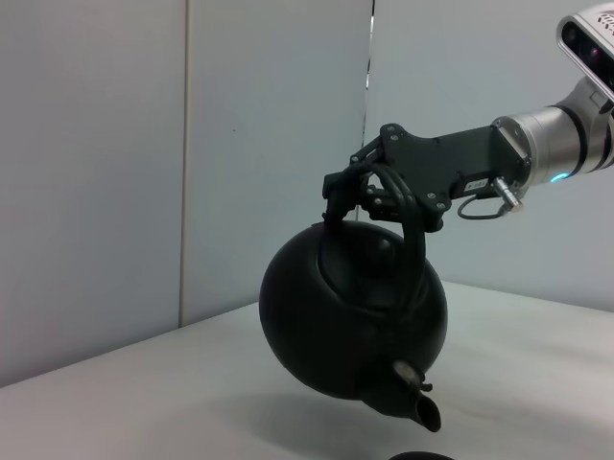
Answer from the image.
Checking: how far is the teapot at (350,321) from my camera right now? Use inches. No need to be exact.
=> about 13 in
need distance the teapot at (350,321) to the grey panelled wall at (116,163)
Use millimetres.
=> about 290 mm
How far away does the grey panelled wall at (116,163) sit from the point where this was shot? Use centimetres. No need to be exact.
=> about 52 cm
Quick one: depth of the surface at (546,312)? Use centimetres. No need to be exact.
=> about 74 cm
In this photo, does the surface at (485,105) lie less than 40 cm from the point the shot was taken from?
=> nope
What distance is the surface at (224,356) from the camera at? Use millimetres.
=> about 542 mm
